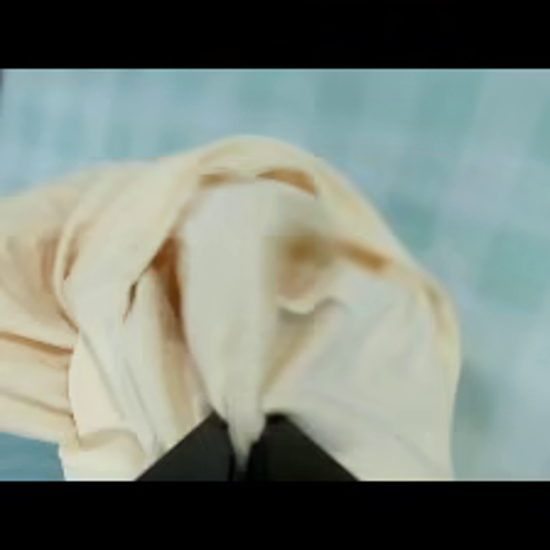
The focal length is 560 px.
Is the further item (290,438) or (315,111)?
(315,111)

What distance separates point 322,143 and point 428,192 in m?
0.087

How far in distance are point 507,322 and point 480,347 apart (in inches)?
0.88

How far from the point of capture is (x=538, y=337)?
336 millimetres

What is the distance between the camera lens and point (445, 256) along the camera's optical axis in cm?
36.5

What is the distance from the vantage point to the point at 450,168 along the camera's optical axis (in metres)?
0.358

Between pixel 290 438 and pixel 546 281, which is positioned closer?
pixel 290 438

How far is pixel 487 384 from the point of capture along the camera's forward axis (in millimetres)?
355

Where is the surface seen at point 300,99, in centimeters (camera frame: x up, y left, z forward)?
(15.2, -4.6, 41.5)

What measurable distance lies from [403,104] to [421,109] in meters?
0.012

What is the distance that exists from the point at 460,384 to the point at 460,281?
0.218ft

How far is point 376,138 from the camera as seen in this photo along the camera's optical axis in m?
0.384

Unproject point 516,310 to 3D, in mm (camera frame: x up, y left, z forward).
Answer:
(-3, -169, 342)

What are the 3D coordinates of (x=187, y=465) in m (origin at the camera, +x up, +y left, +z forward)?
(-0.039, 0.012, 0.138)

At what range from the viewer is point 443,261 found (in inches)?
14.41

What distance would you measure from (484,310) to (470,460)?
0.097 m

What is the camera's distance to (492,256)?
34.9 cm

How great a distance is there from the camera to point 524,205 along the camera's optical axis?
1.102ft

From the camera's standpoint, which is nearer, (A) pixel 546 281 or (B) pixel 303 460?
(B) pixel 303 460

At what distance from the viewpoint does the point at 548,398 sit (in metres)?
0.336

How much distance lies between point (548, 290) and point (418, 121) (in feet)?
0.437
